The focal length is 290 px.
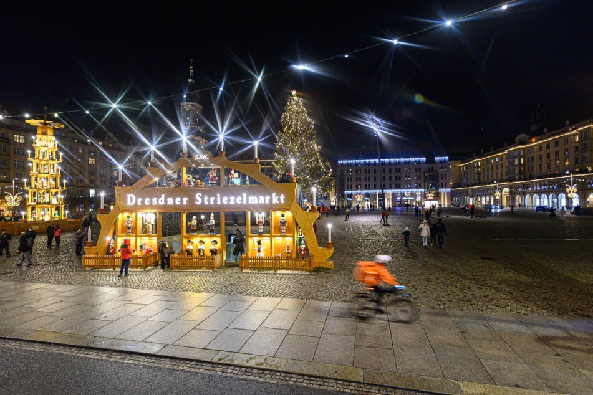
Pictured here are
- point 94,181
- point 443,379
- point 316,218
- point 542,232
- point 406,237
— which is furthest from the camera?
point 94,181

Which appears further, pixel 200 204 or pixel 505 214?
pixel 505 214

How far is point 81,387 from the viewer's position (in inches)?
197

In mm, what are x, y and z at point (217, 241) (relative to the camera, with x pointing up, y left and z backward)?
(-2243, 4040, -14844)

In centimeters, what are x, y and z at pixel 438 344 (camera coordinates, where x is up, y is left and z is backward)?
(-313, -301, -620)

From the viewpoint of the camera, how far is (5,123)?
5697 centimetres

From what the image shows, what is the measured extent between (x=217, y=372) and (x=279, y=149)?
109 feet

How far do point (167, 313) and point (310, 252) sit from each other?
6.77 meters

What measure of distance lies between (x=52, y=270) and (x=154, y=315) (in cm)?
953

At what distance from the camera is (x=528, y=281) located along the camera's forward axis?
10859mm

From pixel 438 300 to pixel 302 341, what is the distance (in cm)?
489

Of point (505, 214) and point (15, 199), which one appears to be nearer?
point (15, 199)

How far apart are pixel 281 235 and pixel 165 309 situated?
7259 millimetres

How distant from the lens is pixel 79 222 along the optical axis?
3428cm

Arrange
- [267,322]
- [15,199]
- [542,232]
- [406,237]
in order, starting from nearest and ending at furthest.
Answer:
[267,322] → [406,237] → [542,232] → [15,199]

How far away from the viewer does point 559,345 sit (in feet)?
20.0

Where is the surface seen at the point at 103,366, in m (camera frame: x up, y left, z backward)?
(-3.27, 3.74, -5.65)

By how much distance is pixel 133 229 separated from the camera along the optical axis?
16234mm

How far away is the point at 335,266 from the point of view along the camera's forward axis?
13781 millimetres

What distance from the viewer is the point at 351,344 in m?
6.28

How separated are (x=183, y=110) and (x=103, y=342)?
7544 centimetres

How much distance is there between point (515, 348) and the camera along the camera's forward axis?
599cm
